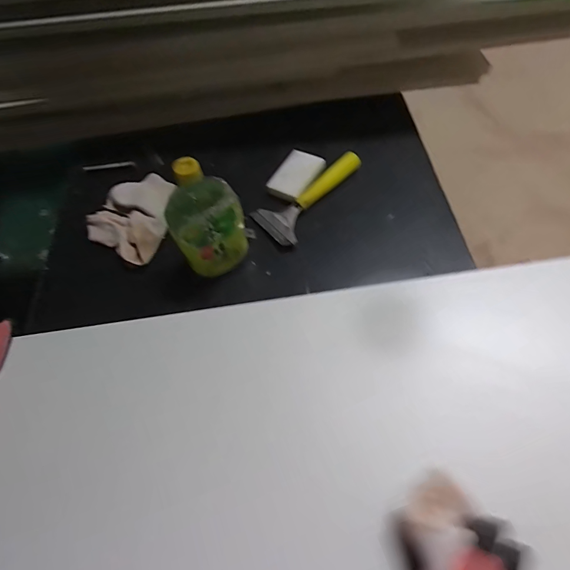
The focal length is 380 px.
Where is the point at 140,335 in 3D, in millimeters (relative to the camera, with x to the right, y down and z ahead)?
(-204, 71, 543)

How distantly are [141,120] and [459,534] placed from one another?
82.7 centimetres

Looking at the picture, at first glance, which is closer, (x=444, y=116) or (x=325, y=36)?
(x=325, y=36)

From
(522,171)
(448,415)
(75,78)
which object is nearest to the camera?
(448,415)

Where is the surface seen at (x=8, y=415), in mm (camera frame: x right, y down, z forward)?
(-359, 169, 498)

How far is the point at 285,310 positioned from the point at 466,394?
251 mm

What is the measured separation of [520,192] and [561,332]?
1453mm

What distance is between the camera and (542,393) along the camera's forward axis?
438 mm

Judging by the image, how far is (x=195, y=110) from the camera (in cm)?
75.6

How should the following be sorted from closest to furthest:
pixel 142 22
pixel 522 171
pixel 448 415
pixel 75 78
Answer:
pixel 448 415 → pixel 142 22 → pixel 75 78 → pixel 522 171

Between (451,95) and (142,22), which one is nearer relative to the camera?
(142,22)

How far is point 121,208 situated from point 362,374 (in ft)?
1.591

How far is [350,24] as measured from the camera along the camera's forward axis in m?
0.659

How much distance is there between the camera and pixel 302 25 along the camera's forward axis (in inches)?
25.68

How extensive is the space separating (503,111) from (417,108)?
1.334ft

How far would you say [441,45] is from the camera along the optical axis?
717mm

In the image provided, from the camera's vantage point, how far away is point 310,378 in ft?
1.724

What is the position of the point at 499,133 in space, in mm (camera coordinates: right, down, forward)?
(993, -704, 1781)

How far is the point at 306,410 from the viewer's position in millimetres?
516

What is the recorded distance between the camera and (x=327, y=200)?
0.663 metres

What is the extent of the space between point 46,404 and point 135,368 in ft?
0.393

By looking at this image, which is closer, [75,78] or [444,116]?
[75,78]

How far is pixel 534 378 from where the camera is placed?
44.7 cm
